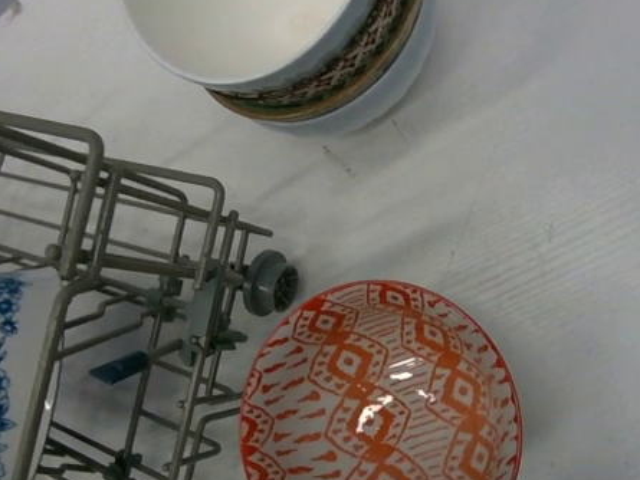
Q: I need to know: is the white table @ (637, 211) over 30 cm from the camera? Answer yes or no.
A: No.
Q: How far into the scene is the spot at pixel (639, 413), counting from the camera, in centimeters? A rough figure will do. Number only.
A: 22
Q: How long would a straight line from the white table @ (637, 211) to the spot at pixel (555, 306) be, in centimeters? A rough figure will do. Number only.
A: 5
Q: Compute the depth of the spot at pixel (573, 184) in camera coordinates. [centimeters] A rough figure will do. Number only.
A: 24
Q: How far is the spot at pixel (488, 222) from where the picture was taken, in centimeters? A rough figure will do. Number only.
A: 25
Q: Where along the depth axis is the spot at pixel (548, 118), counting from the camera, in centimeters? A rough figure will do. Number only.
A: 24
